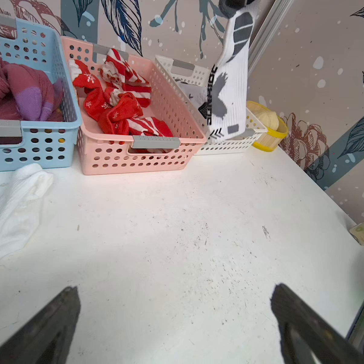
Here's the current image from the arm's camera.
Would moving the gripper 60 centimetres in its pointing direction leave it still before the white grey-patched sock @ (229, 79)?
Answer: no
Where is the white grey-patched sock @ (229, 79) vertically relative to where my hand is pointing, in the wrist camera image, in cm?
Answer: 7.1 centimetres up
Along the direction of approach, how far does the pink basket @ (135, 161) lie ahead of the tips, in cm?
Answer: approximately 24.8 centimetres
Lateral offset direction of the pink basket @ (135, 161) relative to the TCP: left or right?
Answer: left
Compared with the jaws, is the white grey-patched sock @ (229, 79) on the left or the right?
Answer: right
